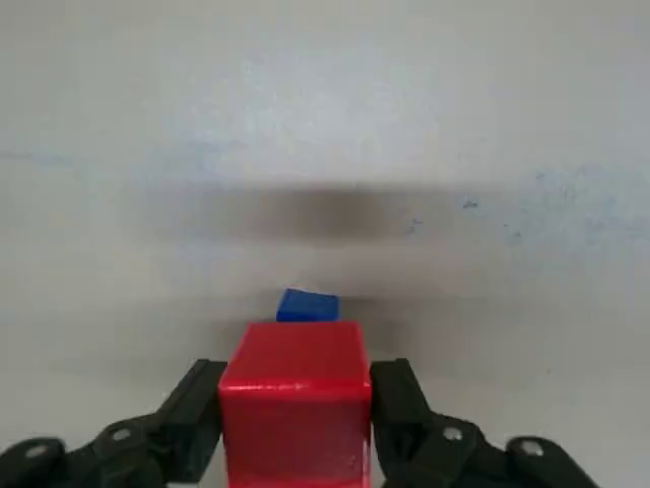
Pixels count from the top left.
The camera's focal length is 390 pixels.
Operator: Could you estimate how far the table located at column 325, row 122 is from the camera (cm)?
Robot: 21
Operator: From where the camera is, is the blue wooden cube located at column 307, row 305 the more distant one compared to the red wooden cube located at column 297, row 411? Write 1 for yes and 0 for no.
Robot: 1
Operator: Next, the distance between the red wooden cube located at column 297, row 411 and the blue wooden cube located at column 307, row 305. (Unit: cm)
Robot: 9
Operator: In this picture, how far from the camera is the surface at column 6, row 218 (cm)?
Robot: 22
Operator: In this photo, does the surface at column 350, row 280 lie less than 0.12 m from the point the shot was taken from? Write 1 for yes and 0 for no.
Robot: 0
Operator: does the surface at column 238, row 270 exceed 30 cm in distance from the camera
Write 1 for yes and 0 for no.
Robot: 0
